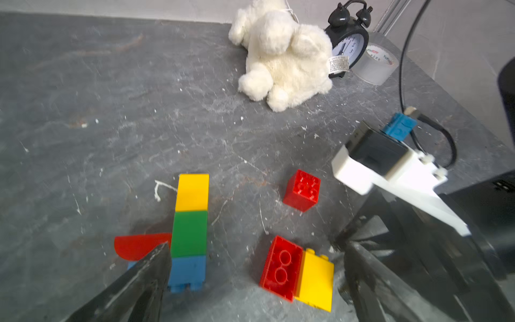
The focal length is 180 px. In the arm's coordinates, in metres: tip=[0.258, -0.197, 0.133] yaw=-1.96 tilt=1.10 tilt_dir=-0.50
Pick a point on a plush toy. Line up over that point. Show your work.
Plush toy: at (288, 48)
Spot straight below the gripper: (233, 273)
Error right in the image ≈ 0.053 m
Error up in the image ≈ 0.261 m
Image right, in the arm's axes = (cos(yaw), sin(yaw)) = (cos(-1.96), sin(-1.96)) = (-0.379, -0.925)
Image up, in the arm's axes = (-sin(yaw), cos(yaw)) = (0.925, -0.379)
Move = error right * image right + error up * image up = 0.053 * (-0.379, -0.925) + 0.261 * (0.925, -0.379) = (0.221, -0.148) m
Target = tip + move = (0.258, -0.197) + (0.221, -0.148) = (0.479, -0.345) m
Distance to move = sqrt(0.221^2 + (-0.148)^2) = 0.266 m
Already lined up (within 0.02 m)? 0.266 >= 0.02, so no
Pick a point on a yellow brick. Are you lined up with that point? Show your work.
Yellow brick: at (313, 292)
Spot straight below the gripper: (233, 273)
Error right in the image ≈ 0.074 m
Error up in the image ≈ -0.016 m
Image right, in the arm's axes = (cos(yaw), sin(yaw)) = (cos(-1.96), sin(-1.96)) = (-0.379, -0.925)
Image up, in the arm's axes = (-sin(yaw), cos(yaw)) = (0.925, -0.379)
Move = error right * image right + error up * image up = 0.074 * (-0.379, -0.925) + (-0.016) * (0.925, -0.379) = (-0.043, -0.062) m
Target = tip + move = (0.258, -0.197) + (-0.043, -0.062) = (0.215, -0.259) m
Distance to move = sqrt((-0.043)^2 + (-0.062)^2) = 0.075 m
Lined up (within 0.02 m)? 0.075 >= 0.02, so no
